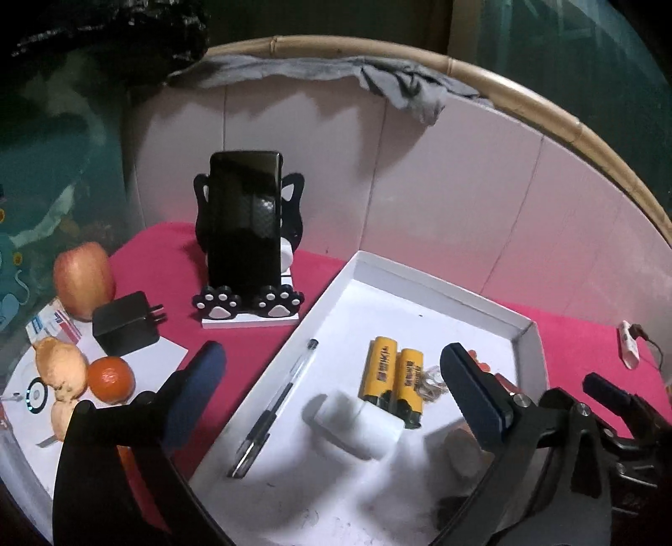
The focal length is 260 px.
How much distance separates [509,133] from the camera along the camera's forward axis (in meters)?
0.212

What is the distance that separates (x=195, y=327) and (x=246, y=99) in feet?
0.874

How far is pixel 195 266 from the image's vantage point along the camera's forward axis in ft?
0.981

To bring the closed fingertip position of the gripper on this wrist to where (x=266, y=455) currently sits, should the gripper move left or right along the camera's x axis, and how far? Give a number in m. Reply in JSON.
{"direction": "left", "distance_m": 0.048}

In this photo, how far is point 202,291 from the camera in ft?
0.688

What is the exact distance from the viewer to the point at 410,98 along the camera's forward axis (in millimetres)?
208

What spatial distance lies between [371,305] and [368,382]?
10.7 centimetres

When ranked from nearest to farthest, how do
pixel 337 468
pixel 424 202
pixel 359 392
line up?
pixel 337 468 < pixel 359 392 < pixel 424 202

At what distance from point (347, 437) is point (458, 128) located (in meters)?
0.311

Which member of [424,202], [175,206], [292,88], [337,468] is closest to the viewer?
[337,468]

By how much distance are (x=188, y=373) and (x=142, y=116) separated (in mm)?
413

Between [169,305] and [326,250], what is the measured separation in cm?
21.4

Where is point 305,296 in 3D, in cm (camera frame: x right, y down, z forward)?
(-3.0, 2.3, 29.2)

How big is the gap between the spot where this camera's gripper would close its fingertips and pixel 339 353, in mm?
115

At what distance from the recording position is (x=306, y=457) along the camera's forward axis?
156 millimetres

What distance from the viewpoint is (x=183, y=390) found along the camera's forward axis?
0.071 metres

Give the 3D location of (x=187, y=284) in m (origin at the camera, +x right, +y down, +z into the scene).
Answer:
(-0.171, 0.011, 0.273)

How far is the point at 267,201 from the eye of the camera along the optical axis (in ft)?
0.784

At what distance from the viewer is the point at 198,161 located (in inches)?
11.87

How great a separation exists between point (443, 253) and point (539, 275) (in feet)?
0.558

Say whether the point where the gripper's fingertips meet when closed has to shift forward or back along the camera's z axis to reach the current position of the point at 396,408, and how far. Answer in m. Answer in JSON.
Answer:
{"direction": "forward", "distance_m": 0.058}

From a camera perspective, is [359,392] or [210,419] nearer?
[210,419]

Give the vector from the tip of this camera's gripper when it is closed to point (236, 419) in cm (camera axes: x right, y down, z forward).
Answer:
(-6.2, 5.8, 1.0)

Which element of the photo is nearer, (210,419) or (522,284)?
(210,419)

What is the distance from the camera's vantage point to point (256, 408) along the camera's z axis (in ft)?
0.539

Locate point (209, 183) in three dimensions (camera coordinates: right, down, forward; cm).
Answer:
(-12.2, -9.1, 22.5)

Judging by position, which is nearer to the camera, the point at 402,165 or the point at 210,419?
the point at 210,419
